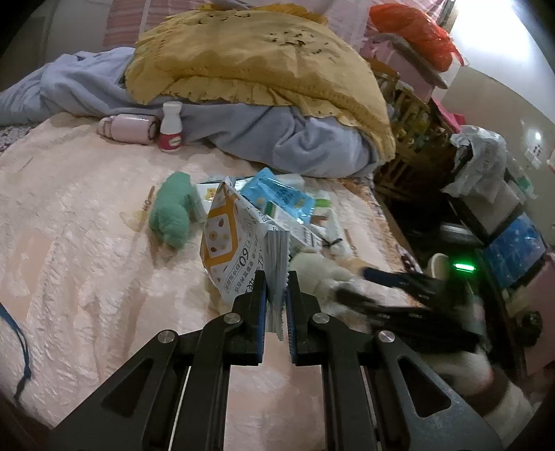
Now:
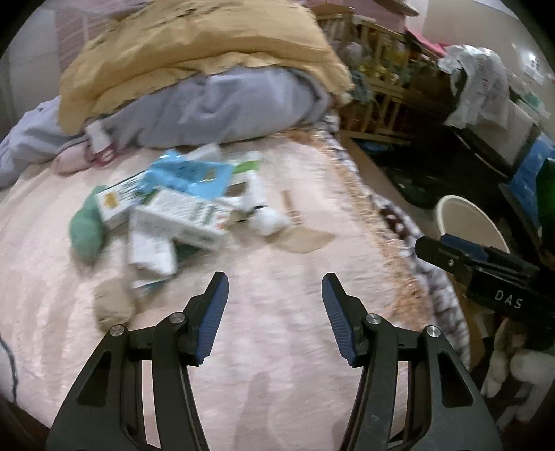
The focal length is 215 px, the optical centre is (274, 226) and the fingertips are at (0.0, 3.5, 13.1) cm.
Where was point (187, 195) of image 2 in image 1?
[293, 217]
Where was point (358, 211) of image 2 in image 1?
[389, 255]
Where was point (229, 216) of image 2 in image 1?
[321, 242]
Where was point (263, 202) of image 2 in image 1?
[341, 236]
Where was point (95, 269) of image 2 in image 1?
[179, 258]
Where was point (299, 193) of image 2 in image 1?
[355, 233]
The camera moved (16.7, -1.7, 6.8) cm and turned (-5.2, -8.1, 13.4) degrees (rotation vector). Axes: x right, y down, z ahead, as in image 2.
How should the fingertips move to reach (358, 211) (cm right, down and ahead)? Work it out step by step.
Match in image 1: (389, 255)
Lens distortion: too large to triangulate
Depth by eye: about 27.1 cm
Right of the camera: about 11.2 cm
Down from the camera: about -2.0 cm
From the fingertips = (right, down, depth) - fingertips = (11.2, -2.0, 27.1) - (0.0, 3.5, 13.1) = (11.2, -5.5, 14.0) cm
Between the fingers? no
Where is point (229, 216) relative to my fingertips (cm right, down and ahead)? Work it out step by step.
Match in image 1: (321, 242)
Lens distortion: small
Corrected for the turn = (321, 242) rotated by (5.2, 8.1, -13.4) degrees = (354, 207)
Shift in x = 354 - 229 = 125 px
Pixels from centre = 354 - 274 = 80 px
Depth = (focal length * move right - pixels from centre * move ahead) / shift = (215 * 16.7 - 80 * 6.8) / 125 = (3590.5 - 544) / 125 = 3046.5 / 125 = 24.4 cm
Right of the camera = (x - centre x) * depth / focal length = (229 - 274) * 24.4 / 215 = -5.1 cm
Down from the camera = (y - centre y) * depth / focal length = (216 - 226) * 24.4 / 215 = -1.1 cm
From the fingertips = (right, down, depth) - fingertips = (-5.1, -1.1, 24.4) - (0.0, 3.5, 13.1) = (-5.1, -4.6, 11.3) cm
Between the fingers? no
